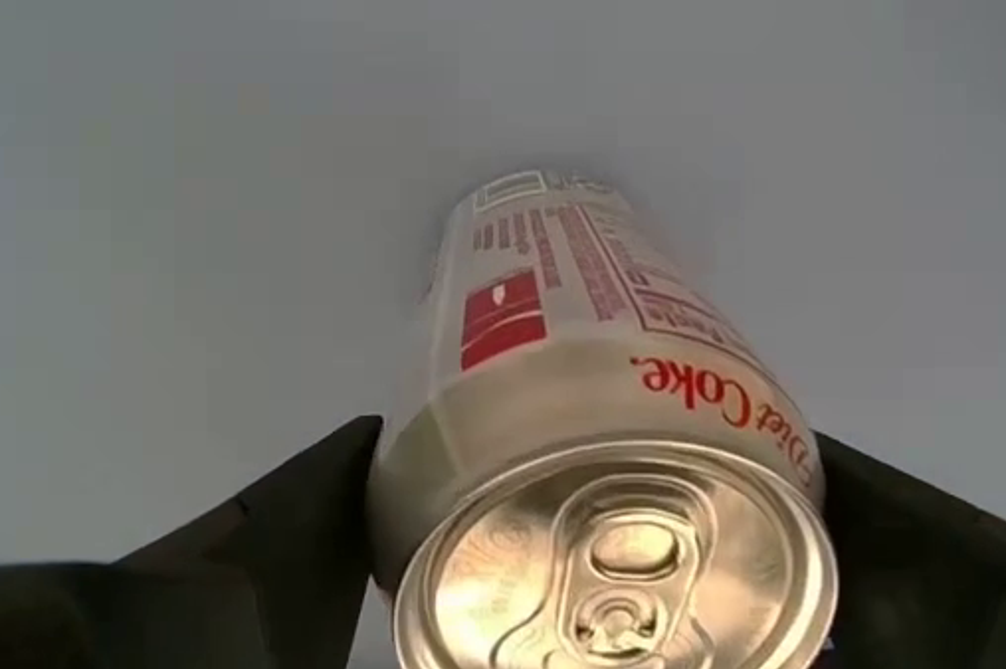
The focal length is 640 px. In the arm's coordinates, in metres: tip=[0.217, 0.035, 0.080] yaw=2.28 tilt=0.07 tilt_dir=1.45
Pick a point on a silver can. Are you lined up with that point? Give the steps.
Silver can: pixel (604, 561)
Where the gripper would land: (592, 457)
Gap right in the image ≈ -0.003 m
Gap up in the image ≈ 0.008 m, after correcting for the viewing angle (in raw pixels, the point is below the landing spot)
Image right, in the arm's axes = (cos(yaw), sin(yaw)) = (cos(2.28), sin(2.28)) = (-0.651, 0.759)
Image up, in the arm's axes = (-sin(yaw), cos(yaw)) = (-0.759, -0.651)
Move = gap right × image right + gap up × image up = -0.003 × (-0.651, 0.759) + 0.008 × (-0.759, -0.651) = (-0.004, -0.007) m
Goal = tip + move = (0.217, 0.035) + (-0.004, -0.007) = (0.213, 0.028) m
Distance to move = √((-0.004)² + (-0.007)²) = 0.008 m
Lined up (within 0.02 m)? 0.008 < 0.02, so yes
